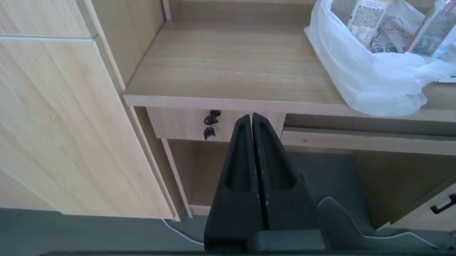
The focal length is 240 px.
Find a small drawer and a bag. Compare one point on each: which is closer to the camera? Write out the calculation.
Small drawer: at (178, 124), depth ~ 50.2 cm
Bag: at (380, 79), depth ~ 35.2 cm
Comparison: 35.2 < 50.2
Closer to the camera: bag
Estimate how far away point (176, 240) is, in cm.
92.3
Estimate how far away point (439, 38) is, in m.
0.387
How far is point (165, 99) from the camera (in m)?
0.434
